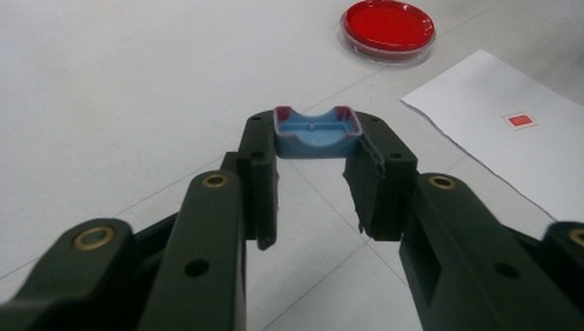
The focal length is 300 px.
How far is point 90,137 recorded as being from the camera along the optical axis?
0.622ft

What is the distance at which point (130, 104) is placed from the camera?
0.684 ft

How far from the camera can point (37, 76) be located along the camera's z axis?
0.728ft

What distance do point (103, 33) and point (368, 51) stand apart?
0.226 m

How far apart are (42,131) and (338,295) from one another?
20.7 cm

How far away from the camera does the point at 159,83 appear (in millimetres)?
221

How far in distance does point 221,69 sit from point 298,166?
0.109 meters

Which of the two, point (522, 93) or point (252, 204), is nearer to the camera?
point (252, 204)

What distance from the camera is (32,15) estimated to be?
27.0 cm

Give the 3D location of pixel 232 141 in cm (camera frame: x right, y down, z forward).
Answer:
(-3.8, -1.6, 19.1)

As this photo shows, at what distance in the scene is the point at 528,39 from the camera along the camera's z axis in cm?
26.8

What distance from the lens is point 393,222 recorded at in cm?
6.7

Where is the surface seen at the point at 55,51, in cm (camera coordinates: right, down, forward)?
(-19.2, -9.2, 24.0)

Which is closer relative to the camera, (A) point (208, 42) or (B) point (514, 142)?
(B) point (514, 142)

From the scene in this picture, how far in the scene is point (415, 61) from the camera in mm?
246

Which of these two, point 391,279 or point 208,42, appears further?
point 208,42

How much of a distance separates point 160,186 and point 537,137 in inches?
9.58

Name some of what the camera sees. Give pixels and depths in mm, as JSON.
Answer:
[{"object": "sheet", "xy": [496, 130], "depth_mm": 201}, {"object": "small blue cap", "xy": [317, 131], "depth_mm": 83}, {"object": "dish", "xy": [390, 28], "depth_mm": 251}]
